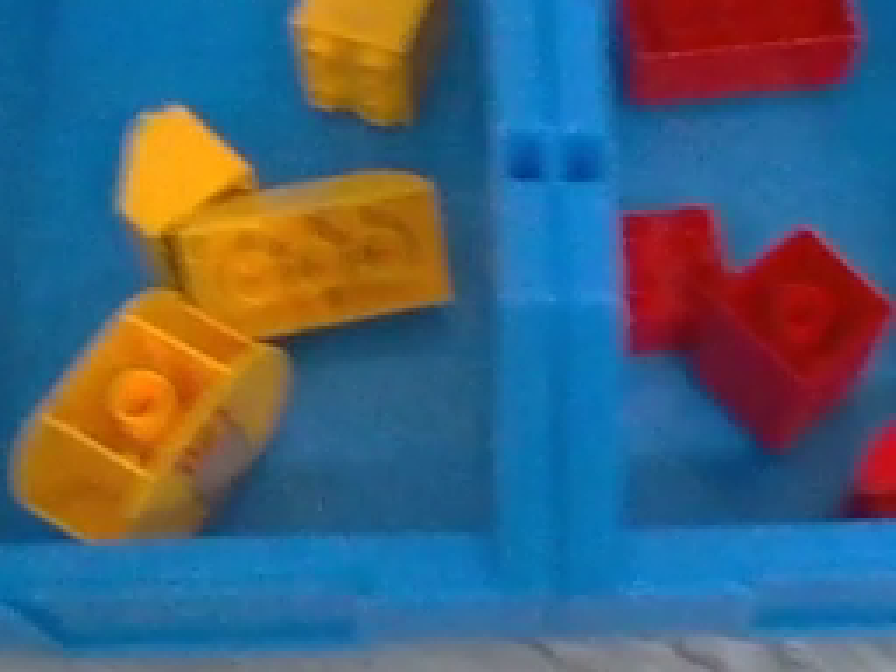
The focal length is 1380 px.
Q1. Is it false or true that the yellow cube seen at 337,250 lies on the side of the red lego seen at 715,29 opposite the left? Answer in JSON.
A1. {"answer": "false"}

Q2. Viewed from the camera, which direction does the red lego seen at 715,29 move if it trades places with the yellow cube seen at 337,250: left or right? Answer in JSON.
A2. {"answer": "left"}

